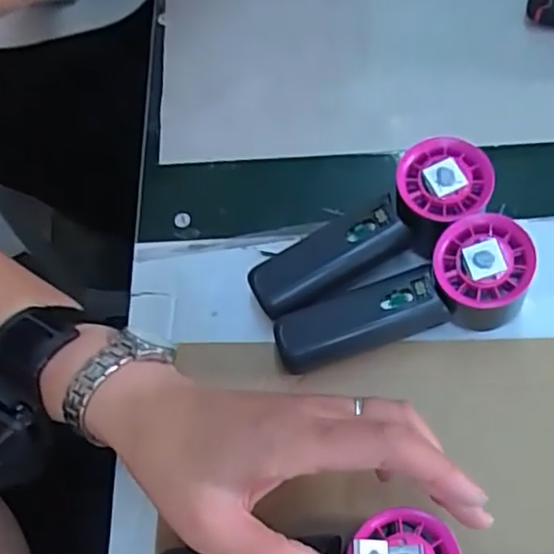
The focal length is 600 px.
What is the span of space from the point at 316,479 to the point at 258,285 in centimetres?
12.2

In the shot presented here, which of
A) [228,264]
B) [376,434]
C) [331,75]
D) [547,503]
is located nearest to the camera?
[376,434]

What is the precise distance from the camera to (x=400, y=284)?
0.351 meters

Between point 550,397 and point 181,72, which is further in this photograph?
point 181,72

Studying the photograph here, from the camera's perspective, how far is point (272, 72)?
1.577 ft

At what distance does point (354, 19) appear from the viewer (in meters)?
0.487

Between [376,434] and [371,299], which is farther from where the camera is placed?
[371,299]

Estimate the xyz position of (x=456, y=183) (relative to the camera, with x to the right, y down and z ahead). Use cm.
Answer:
(10.7, -5.4, 35.6)

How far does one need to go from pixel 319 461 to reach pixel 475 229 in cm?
17.3

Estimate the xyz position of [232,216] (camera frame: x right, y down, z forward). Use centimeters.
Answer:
(-2.7, -3.8, 43.4)

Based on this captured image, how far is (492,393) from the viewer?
34.7 centimetres

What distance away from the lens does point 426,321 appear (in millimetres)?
348

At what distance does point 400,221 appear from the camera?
36.2 cm

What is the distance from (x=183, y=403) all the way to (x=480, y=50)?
0.343m

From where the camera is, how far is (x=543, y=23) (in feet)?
1.506

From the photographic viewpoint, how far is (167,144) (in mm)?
466

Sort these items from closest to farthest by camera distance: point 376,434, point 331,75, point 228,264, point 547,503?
point 376,434 < point 547,503 < point 228,264 < point 331,75

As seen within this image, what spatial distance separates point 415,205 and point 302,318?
0.094 meters

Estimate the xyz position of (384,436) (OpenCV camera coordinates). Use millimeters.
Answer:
(45, 68, 245)

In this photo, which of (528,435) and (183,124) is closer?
(528,435)

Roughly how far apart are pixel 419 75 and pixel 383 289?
189mm

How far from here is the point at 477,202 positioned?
0.354 m

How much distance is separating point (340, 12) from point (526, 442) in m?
0.347
